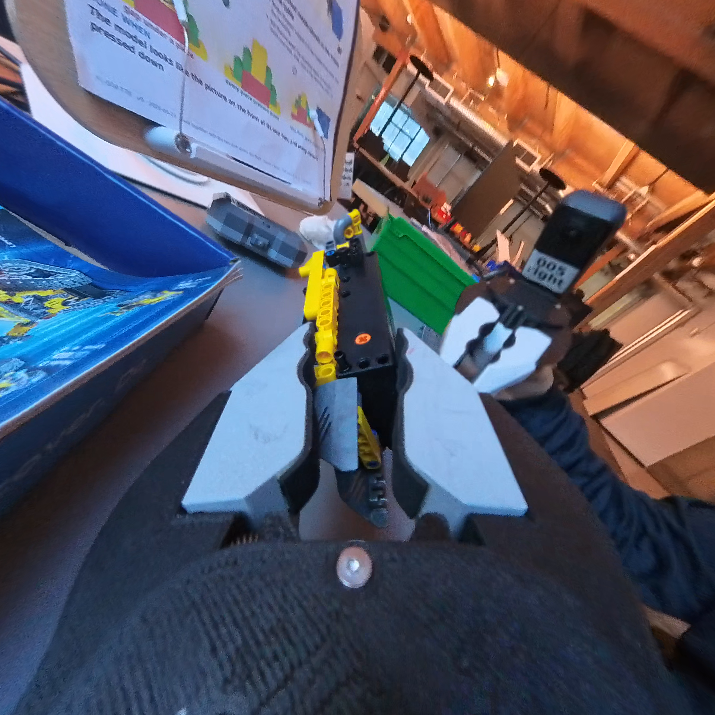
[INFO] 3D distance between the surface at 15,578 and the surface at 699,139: 5084 mm.
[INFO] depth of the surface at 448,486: 66 mm.
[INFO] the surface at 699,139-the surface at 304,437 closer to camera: The surface at 304,437.
